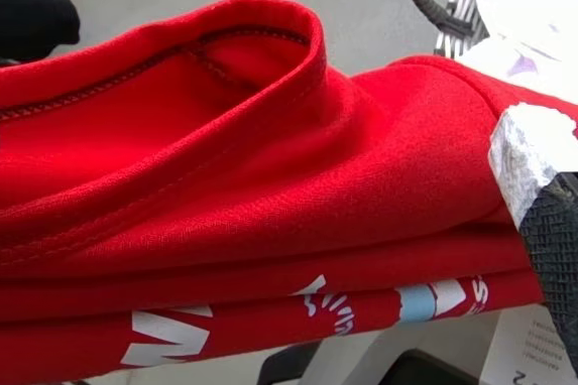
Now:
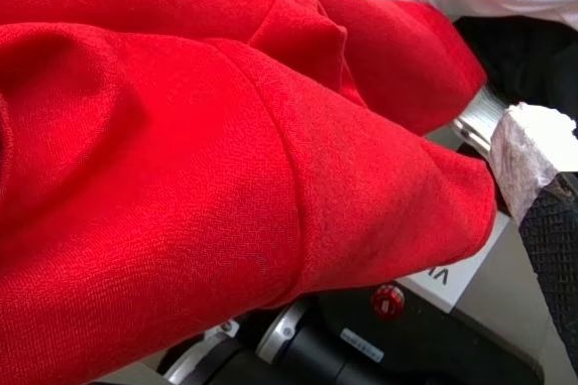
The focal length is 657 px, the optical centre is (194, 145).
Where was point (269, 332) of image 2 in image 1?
out of view
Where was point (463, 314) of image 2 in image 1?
out of view
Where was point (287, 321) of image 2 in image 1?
out of view
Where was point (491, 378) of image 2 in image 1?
out of view
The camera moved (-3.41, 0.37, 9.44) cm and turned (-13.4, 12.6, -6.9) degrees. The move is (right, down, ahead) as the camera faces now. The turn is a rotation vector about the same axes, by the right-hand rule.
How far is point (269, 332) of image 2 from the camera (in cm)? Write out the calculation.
Same point in image 1: out of view, so can't triangulate
Depth ≈ 68.5 cm
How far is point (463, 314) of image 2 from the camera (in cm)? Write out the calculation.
Same point in image 1: out of view, so can't triangulate
Depth ≈ 54.6 cm
